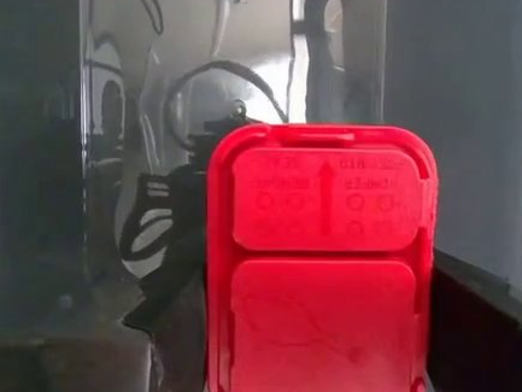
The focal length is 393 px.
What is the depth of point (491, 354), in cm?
6.8
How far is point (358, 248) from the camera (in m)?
0.073
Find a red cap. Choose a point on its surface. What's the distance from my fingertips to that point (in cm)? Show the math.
Where the fingertips would meet: at (309, 253), depth ≈ 10.9 cm
Red cap: at (319, 267), depth ≈ 7.3 cm
Forward = object depth - fingertip depth = 7.3 - 10.9 = -3.6 cm
Right of the fingertips ≈ -0.2 cm
Down from the fingertips ≈ -0.3 cm
Straight-line distance = sqrt(forward^2 + right^2 + down^2) = sqrt((-3.6)^2 + (-0.2)^2 + (-0.3)^2) = 3.6 cm
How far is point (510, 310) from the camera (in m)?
0.065
